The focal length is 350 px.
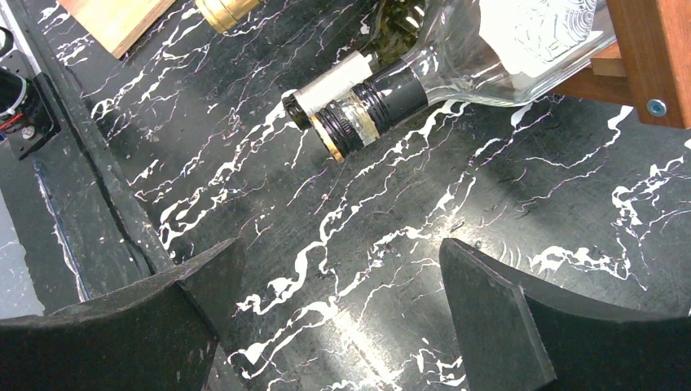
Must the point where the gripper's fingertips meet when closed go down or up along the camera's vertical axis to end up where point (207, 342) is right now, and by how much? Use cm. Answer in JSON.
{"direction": "down", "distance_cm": 2.5}

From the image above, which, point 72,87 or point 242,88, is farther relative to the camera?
point 72,87

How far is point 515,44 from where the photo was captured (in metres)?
0.151

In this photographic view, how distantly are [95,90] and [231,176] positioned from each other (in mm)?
267

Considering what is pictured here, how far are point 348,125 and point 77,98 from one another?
19.23 inches

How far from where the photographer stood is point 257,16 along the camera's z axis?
428 millimetres

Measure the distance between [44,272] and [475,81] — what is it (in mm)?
492

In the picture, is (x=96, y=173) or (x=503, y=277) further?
(x=96, y=173)

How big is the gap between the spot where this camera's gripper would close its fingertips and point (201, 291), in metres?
0.062

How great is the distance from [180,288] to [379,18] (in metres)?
0.239

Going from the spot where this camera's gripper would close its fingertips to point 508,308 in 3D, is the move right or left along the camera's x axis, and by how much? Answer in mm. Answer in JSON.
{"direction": "right", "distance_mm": 43}

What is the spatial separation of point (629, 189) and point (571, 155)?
0.047 meters

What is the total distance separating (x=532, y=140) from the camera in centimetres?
29.9

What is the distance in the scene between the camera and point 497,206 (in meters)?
0.292

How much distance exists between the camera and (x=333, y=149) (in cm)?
17.3

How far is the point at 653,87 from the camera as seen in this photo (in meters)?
0.134

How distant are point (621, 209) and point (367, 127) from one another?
224 millimetres

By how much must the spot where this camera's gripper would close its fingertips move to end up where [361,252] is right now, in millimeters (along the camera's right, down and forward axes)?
(15, 28, 162)

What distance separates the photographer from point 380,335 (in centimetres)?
28.8

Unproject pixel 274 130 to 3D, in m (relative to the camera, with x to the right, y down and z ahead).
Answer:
(-0.076, -0.072, 0.373)

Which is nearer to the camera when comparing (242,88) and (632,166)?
(632,166)

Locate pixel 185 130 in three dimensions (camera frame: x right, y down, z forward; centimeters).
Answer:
(-18.6, -7.9, 40.7)

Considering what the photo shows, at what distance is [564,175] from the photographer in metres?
0.284

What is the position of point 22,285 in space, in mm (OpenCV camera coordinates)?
(-375, 100, 405)

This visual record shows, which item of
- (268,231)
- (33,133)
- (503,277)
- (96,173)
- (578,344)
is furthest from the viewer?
(33,133)

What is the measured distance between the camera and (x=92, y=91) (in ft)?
1.549

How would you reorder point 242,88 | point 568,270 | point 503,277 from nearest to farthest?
point 503,277
point 568,270
point 242,88
